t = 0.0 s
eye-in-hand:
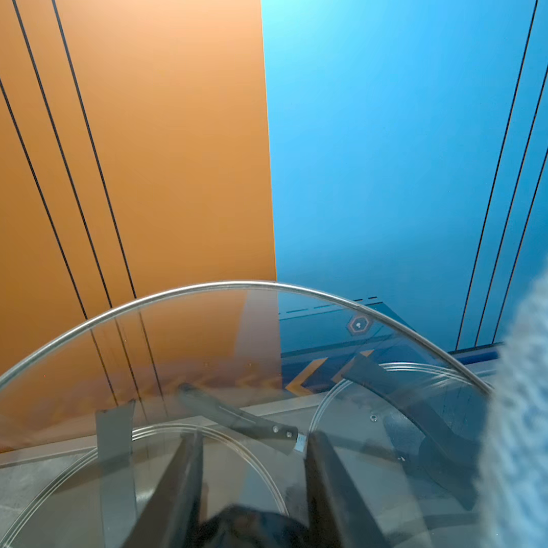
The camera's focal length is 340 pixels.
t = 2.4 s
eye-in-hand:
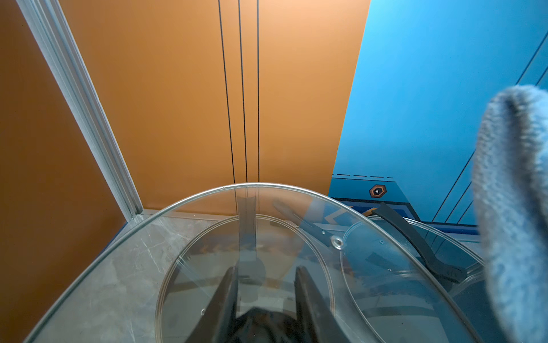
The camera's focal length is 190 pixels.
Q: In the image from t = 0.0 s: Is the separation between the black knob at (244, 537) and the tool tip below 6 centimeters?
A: Yes.
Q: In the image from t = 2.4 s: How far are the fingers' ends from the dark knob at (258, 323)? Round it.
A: Looks like 2 centimeters.
